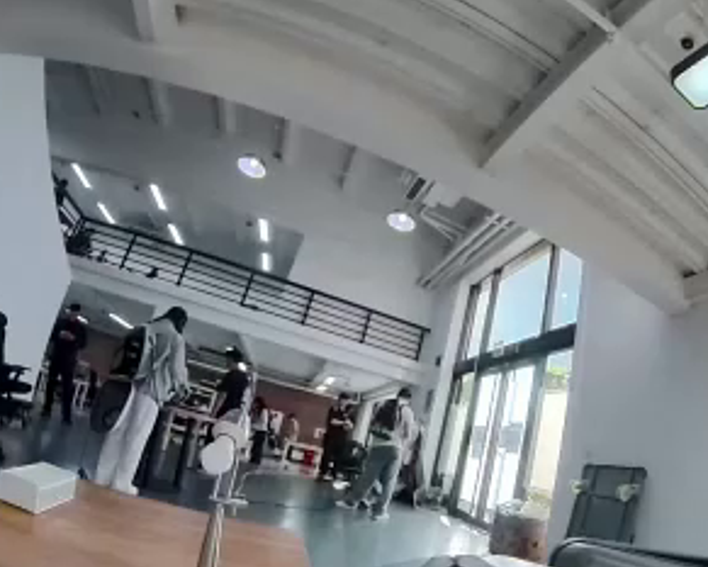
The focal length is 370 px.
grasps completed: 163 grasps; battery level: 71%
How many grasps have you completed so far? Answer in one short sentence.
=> I have completed 163 grasps.
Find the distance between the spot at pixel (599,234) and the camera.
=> 213 centimeters.
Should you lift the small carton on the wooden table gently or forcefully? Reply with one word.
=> Gently
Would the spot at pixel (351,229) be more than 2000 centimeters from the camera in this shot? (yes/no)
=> No.
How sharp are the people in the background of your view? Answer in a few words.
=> Somewhat blurry, lacking fine detail
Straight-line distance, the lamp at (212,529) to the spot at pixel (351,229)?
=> 766 centimeters.
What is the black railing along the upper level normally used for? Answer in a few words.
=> Keeping people from falling
